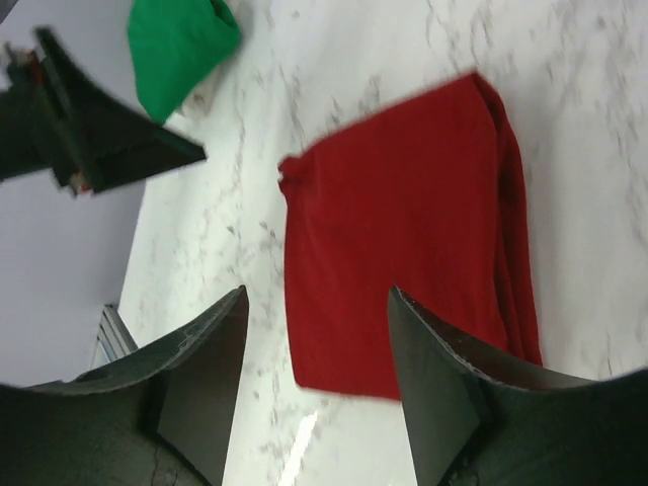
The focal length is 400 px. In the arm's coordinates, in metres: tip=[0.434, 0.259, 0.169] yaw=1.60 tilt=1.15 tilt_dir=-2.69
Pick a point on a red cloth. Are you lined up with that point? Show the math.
Red cloth: pixel (408, 199)
Going straight down, the gripper lands at: (456, 295)
Gap right in the picture: about -0.028 m
Gap up in the picture: about 0.063 m
Picture right, in the arm's axes = (cos(yaw), sin(yaw)) = (cos(1.60), sin(1.60)) = (-0.029, 1.000)
Picture up, in the arm's axes = (-sin(yaw), cos(yaw)) = (-1.000, -0.029)
Move = gap right * picture right + gap up * picture up = -0.028 * (-0.029, 1.000) + 0.063 * (-1.000, -0.029) = (-0.062, -0.030) m
New position = tip + move = (0.434, 0.259) + (-0.062, -0.030) = (0.372, 0.229) m
Length of the move = sqrt((-0.062)^2 + (-0.030)^2) = 0.069 m
Lined up (within 0.02 m)? 0.069 >= 0.02, so no
